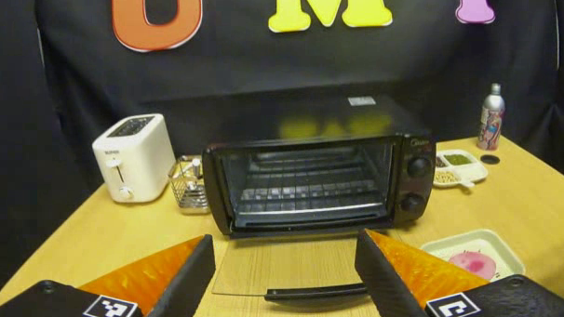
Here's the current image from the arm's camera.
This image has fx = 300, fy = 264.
Q1. does pixel (86, 109) sit further than 57 cm away from the lens
A: No
B: Yes
A1. B

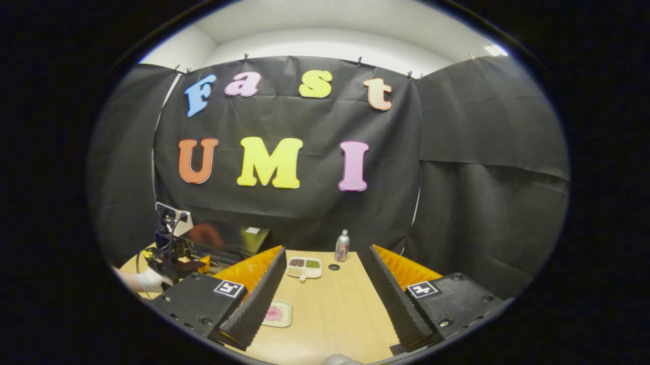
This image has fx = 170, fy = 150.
Q2. does pixel (383, 139) sit further than 30 cm away from the lens
A: No
B: Yes
A2. B

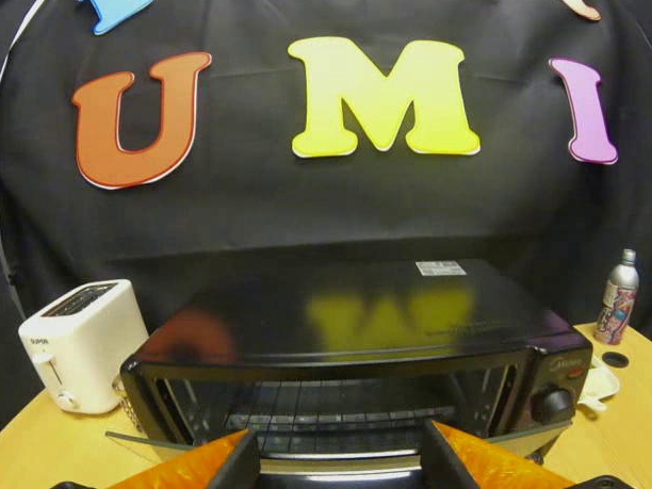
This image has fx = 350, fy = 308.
Q3. does pixel (175, 153) sit further than 30 cm away from the lens
A: No
B: Yes
A3. B

